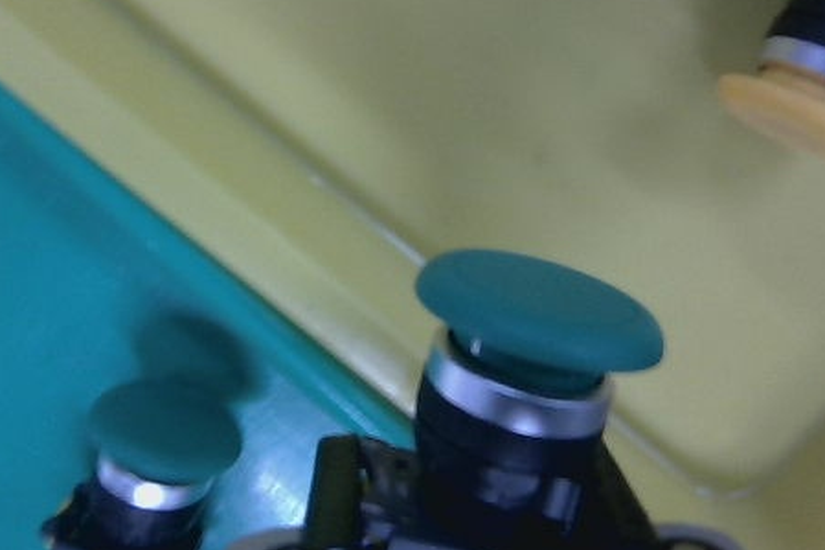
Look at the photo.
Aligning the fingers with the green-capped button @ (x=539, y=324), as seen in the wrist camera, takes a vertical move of 38 mm up.
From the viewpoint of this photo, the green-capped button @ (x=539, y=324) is 133 mm away.
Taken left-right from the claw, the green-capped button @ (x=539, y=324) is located 10 mm right.
